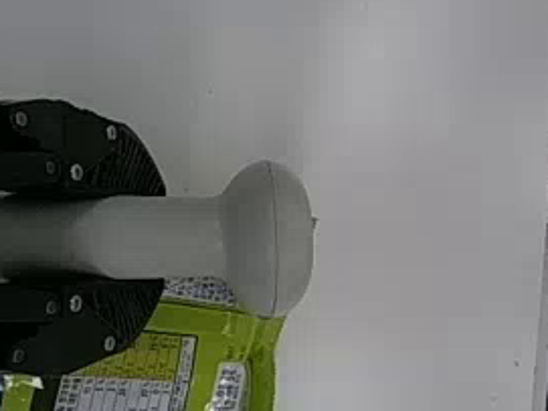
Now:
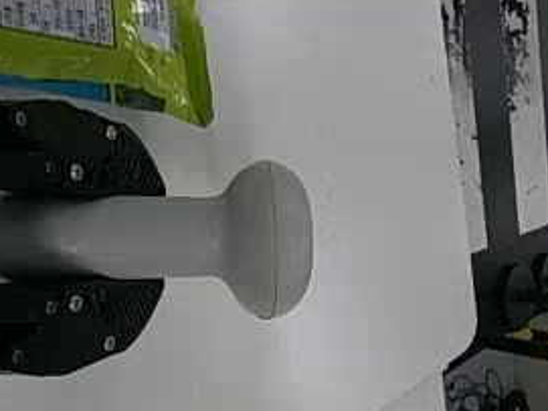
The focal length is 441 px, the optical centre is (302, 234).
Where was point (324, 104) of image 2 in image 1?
[390, 405]
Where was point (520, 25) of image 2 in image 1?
out of view
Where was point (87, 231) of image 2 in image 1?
moved
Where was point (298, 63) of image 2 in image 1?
[372, 366]
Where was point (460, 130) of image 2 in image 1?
[539, 289]
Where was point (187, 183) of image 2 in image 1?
out of view
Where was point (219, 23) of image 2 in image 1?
[300, 334]
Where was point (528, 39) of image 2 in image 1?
out of view
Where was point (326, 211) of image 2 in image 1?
out of view
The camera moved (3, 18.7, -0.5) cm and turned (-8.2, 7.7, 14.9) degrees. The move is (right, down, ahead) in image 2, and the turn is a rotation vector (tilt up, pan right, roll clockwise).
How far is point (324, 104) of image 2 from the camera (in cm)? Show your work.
Match in image 1: (390, 405)
Lens distortion: small
Without the rotation = (390, 405) rotated by (8.2, -7.7, -14.9) degrees = (358, 315)
Shift in y = 315 − 104 = 211 px
Pixels from centre = 315 − 234 = 81 px
Depth = (focal length × move down − pixels from centre × move ahead) / shift = (441 × 18.7 − 81 × (-0.5)) / 211 = (8246.7 − (-40.5)) / 211 = 8287.2 / 211 = 39.3 cm
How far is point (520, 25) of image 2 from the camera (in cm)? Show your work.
Match in image 1: out of view, so can't triangulate
Depth by eye ≈ 224.3 cm
